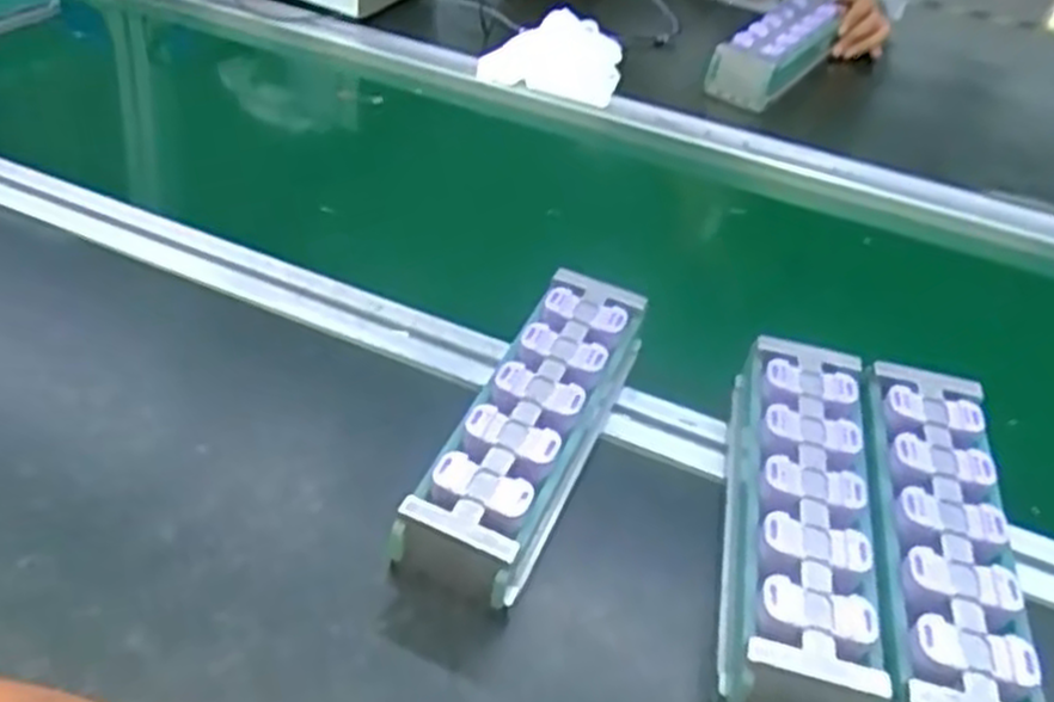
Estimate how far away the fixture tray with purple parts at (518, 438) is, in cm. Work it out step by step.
Endpoints: (598, 280), (443, 588)
Physical size ≈ 17.2 cm
Size in the image = √((598 - 443)² + (588 - 280)²) = 345 px
Focal length ≈ 910 px
Depth = focal length · physical size / size in the image = 910 · 17.2 / 345 = 45.4 cm
